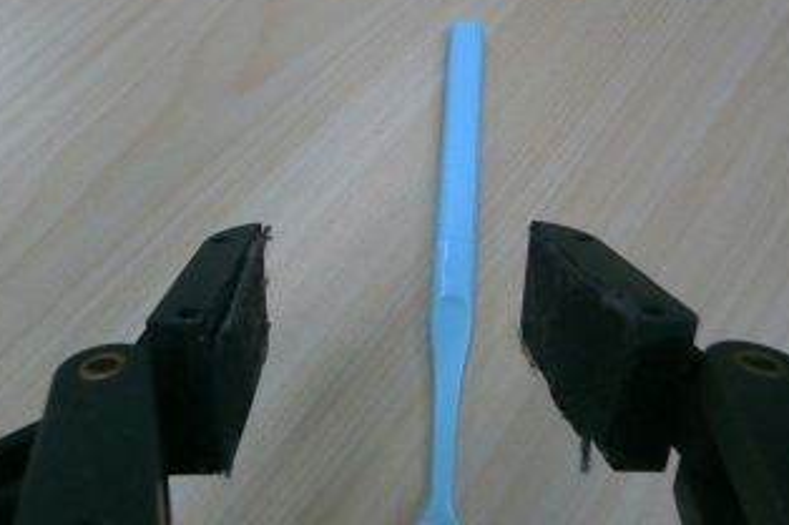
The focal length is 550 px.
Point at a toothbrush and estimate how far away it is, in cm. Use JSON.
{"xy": [458, 146], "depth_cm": 17.6}
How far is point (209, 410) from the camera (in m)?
0.072
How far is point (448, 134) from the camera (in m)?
0.179
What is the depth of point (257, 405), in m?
0.148
